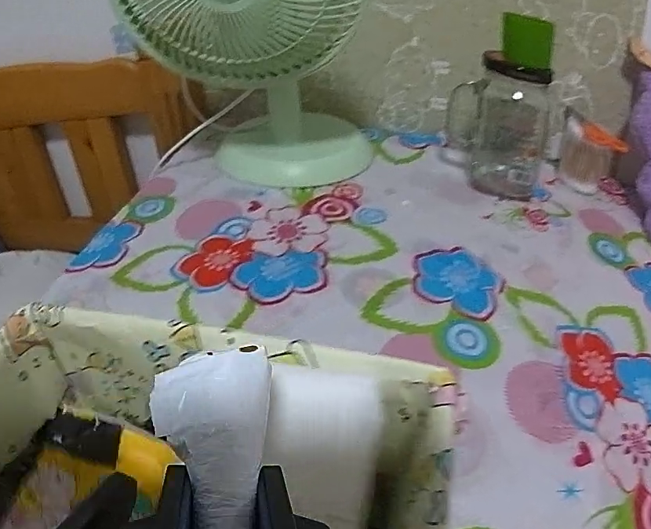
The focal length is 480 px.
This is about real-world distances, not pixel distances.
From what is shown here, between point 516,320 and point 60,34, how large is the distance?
0.68 metres

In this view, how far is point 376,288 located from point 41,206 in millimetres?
682

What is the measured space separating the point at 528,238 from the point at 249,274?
25.7cm

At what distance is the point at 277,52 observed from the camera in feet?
1.22

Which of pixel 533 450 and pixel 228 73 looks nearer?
pixel 533 450

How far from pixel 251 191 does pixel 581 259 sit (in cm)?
32.2

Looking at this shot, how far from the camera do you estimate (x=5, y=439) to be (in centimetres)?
17.2

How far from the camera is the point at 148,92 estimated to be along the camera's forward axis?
0.59 meters

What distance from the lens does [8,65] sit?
61.3 cm

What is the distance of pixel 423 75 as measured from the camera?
56.3cm

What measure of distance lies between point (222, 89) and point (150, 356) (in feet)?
1.72

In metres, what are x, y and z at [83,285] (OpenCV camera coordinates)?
(-0.195, 0.012, 0.359)

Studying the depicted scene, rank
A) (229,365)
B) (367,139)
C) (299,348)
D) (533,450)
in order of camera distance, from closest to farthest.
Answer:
(229,365)
(299,348)
(533,450)
(367,139)

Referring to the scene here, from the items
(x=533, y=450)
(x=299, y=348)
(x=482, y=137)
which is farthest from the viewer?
(x=482, y=137)

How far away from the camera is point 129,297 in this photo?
34.6cm

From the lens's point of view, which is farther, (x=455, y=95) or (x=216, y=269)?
(x=455, y=95)

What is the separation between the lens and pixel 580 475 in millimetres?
238

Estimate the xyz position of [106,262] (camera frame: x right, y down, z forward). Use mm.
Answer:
(-185, -6, 383)

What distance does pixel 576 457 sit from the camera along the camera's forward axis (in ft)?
0.81

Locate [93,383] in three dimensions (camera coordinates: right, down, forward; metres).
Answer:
(-0.111, 0.055, 0.207)

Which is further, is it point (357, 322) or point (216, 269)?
point (216, 269)

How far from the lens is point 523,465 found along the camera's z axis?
9.60 inches

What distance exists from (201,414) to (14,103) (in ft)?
2.47
